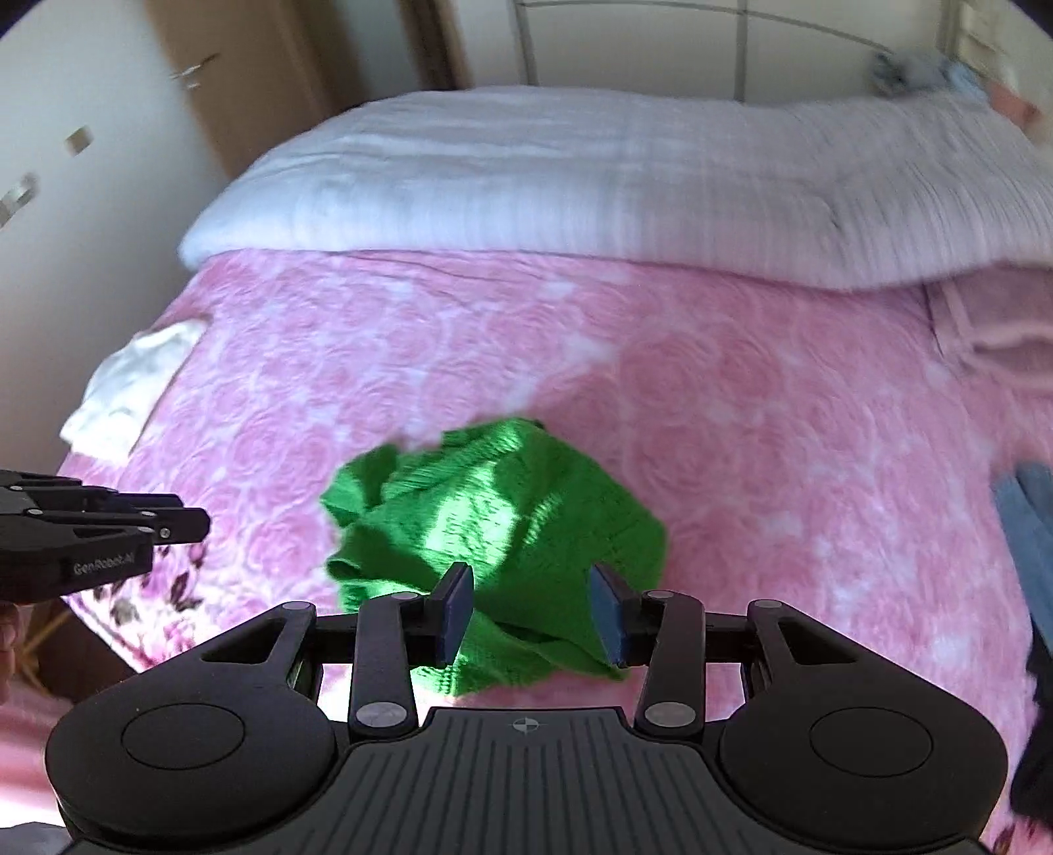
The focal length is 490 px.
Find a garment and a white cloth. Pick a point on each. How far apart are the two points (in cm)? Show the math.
Garment: pixel (506, 500), depth ≈ 44.2 cm
White cloth: pixel (126, 387), depth ≈ 69.2 cm
Offset across the image ≈ 73.4 cm
Depth offset = 69.2 - 44.2 = 25.0 cm
Distance = √(offset across the image² + depth offset²) = √(73.4² + 25.0²) = 77.5 cm
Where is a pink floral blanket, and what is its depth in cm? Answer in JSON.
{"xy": [798, 435], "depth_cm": 54.1}
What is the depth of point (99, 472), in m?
0.680
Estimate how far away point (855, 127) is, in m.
0.681
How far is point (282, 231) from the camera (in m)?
0.888
